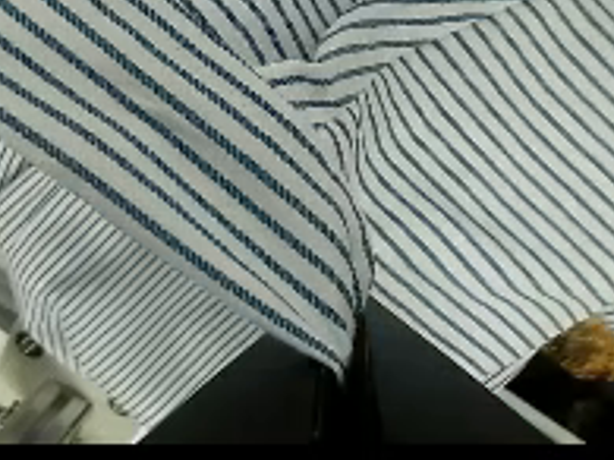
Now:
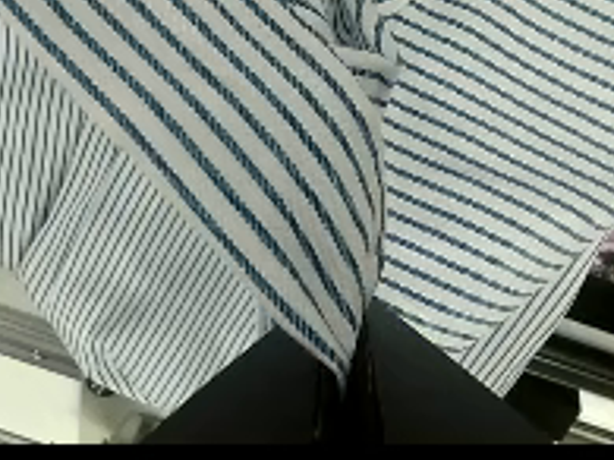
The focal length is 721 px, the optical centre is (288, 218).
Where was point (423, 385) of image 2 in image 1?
on the gripper
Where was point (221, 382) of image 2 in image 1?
on the gripper
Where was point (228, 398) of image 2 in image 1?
on the gripper
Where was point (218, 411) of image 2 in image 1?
on the gripper
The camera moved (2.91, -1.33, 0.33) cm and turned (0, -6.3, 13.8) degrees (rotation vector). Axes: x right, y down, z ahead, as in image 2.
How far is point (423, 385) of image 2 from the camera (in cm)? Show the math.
Same point in image 1: it moves with the camera, so can't triangulate
Estimated depth ≈ 12.1 cm
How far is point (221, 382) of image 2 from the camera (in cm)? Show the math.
Same point in image 1: it moves with the camera, so can't triangulate
Estimated depth ≈ 12.3 cm
